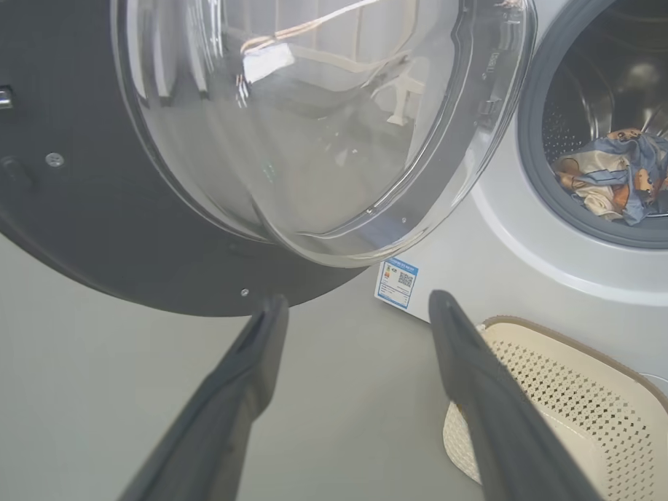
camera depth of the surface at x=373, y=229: 12.6 inches
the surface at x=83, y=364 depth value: 21.6 inches
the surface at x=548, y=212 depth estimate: 17.6 inches
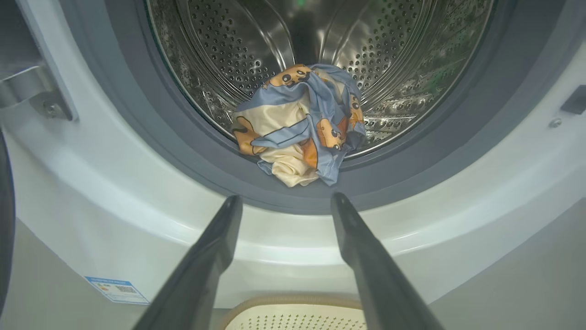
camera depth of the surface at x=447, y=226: 9.3 inches
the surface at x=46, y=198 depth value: 7.2 inches
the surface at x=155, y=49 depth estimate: 6.4 inches
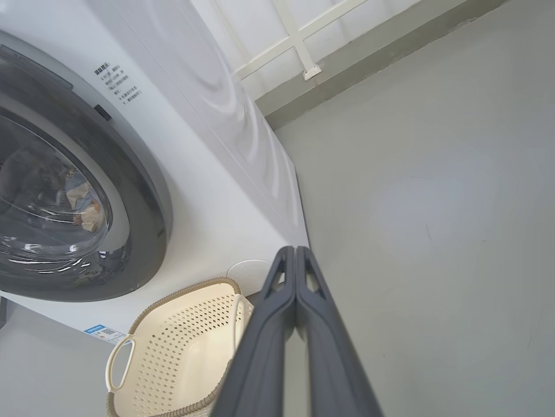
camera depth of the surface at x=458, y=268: 16.8 inches
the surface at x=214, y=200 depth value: 17.0 inches
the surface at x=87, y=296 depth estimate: 20.4 inches
